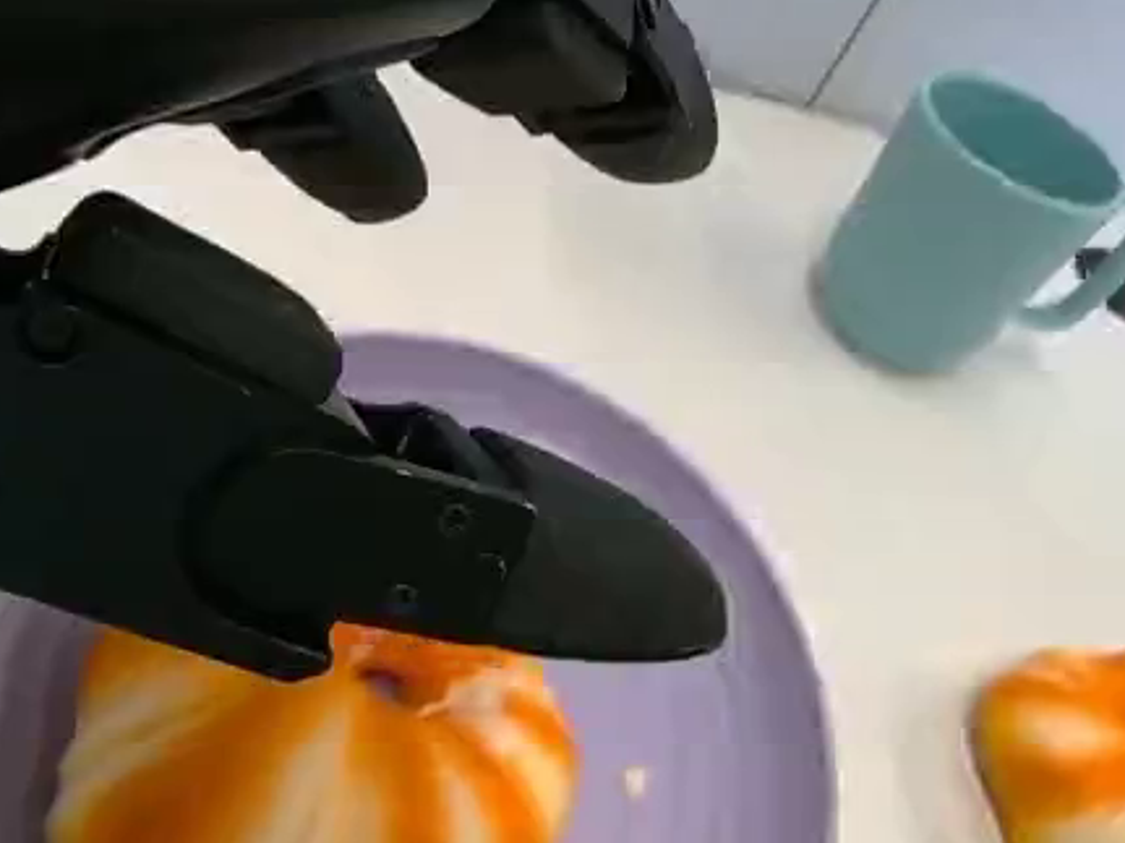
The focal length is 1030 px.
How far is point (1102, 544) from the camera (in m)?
0.377
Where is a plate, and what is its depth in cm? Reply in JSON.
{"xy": [698, 792], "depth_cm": 25.7}
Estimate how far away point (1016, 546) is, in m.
0.363
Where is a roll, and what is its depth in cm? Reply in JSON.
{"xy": [322, 773], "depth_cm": 19.4}
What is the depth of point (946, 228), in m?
0.360
